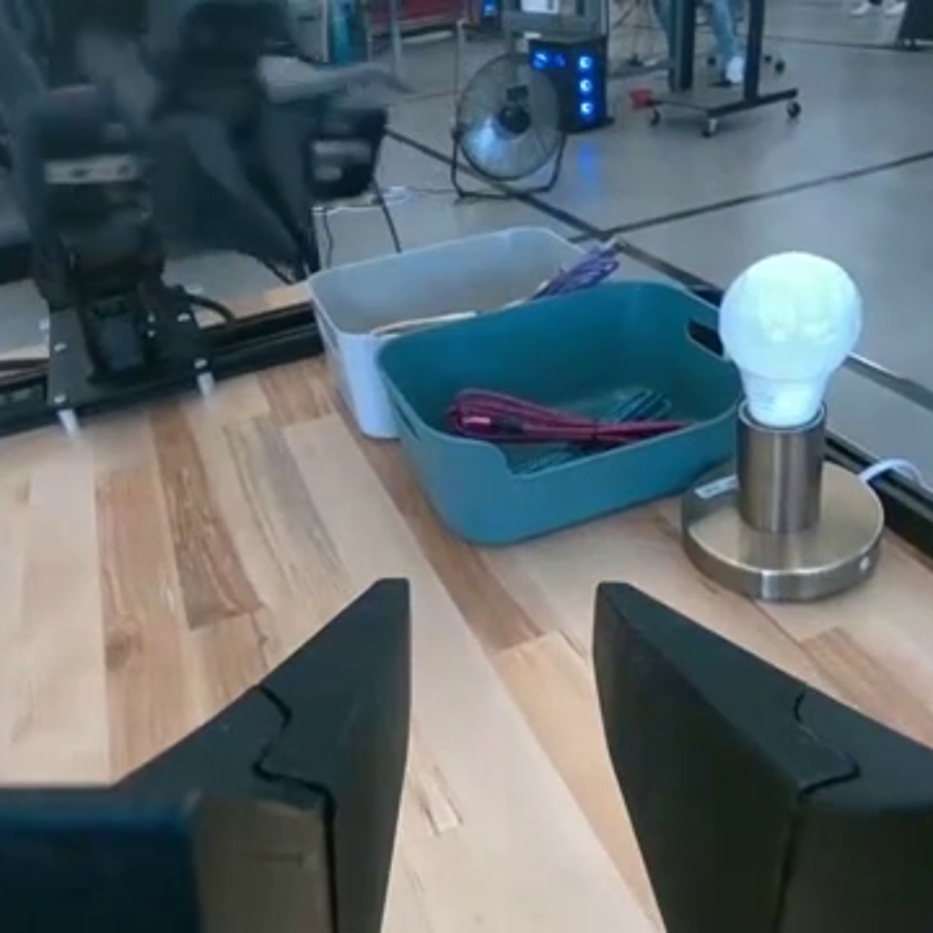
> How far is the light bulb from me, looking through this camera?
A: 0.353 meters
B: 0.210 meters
A
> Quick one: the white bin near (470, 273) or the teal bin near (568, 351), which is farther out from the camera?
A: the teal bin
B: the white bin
B
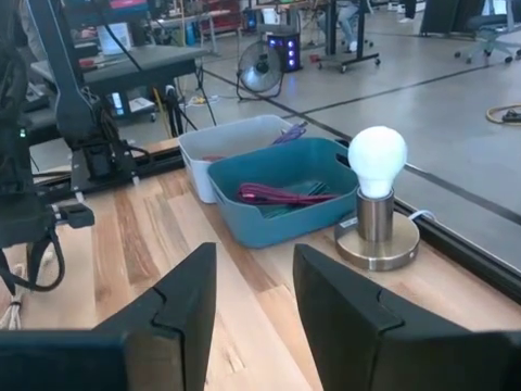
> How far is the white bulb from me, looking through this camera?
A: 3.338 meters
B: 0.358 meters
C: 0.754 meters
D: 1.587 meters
B
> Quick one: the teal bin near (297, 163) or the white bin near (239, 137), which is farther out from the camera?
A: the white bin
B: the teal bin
A
